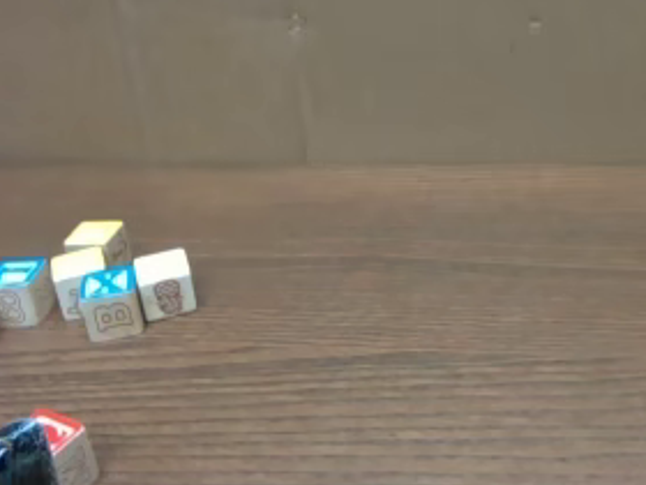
Need depth of the spot at (557, 132) from the camera.
a: 58.5cm b: 18.3cm c: 104.6cm d: 32.7cm
=> a
Which has more distance from the camera: the spot at (204, 474) or the spot at (220, 340)?
a: the spot at (204, 474) b: the spot at (220, 340)
=> b
The spot at (607, 382) is how far from the camera?
a: 37.1cm b: 60.1cm
=> a
Does the gap between the lens and the spot at (344, 220) exceed 36cm?
a: No b: Yes
=> b
